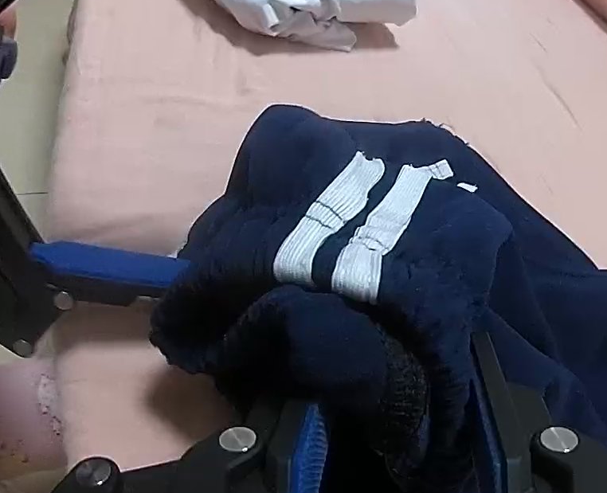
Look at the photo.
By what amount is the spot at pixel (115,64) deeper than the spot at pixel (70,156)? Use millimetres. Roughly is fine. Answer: 50 millimeters
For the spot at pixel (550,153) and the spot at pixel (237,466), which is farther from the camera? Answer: The spot at pixel (550,153)
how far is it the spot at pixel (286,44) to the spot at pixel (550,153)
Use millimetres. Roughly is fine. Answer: 240 millimeters
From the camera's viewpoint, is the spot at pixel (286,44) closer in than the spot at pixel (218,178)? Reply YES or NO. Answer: NO
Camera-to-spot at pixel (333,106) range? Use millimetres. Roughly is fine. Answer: 332 millimeters
